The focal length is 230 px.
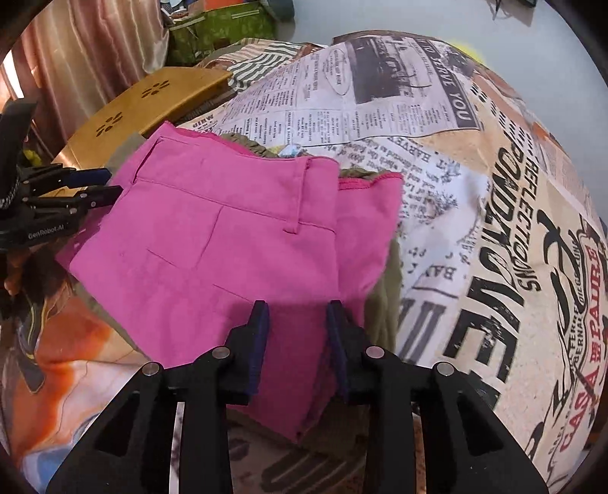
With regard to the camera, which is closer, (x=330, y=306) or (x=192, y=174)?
(x=330, y=306)

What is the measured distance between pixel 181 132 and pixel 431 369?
22.7cm

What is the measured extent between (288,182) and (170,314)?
10.3cm

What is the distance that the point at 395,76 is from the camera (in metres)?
0.206

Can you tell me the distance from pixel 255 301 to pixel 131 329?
0.084 metres

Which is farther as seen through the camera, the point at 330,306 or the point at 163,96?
the point at 163,96

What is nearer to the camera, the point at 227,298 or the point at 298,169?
the point at 227,298

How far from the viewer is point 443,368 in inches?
2.44

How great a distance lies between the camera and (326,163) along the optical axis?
0.141 m

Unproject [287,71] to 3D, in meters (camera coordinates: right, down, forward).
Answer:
(-0.013, -0.239, 0.244)

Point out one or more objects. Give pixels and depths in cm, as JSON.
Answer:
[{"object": "bed", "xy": [474, 190], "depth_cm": 15.1}]

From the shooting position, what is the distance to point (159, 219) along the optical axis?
5.30 inches

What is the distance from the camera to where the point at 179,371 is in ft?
0.218

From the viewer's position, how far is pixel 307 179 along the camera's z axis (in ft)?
0.446

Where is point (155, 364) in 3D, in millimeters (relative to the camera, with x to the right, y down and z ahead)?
(-50, 39, 64)

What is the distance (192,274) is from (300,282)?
60 mm

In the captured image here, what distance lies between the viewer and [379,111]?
0.682ft

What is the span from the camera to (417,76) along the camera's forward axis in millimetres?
196
